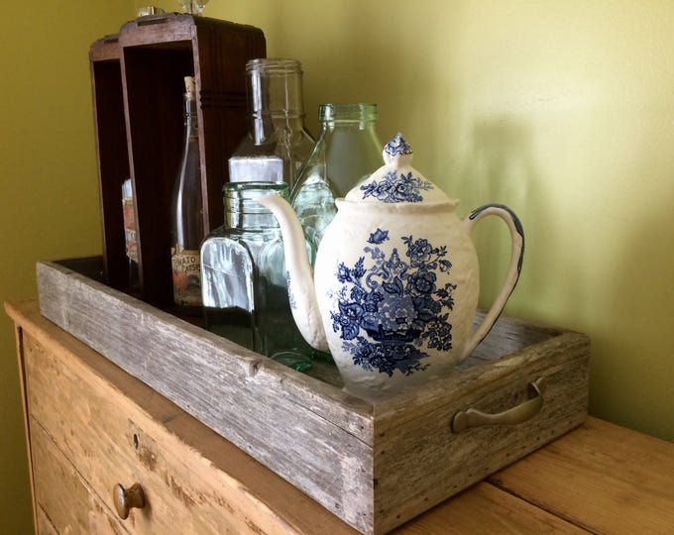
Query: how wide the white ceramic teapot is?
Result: About 22.6 centimetres
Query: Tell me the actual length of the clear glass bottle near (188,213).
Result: About 30.0 centimetres
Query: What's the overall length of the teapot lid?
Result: About 8.9 centimetres
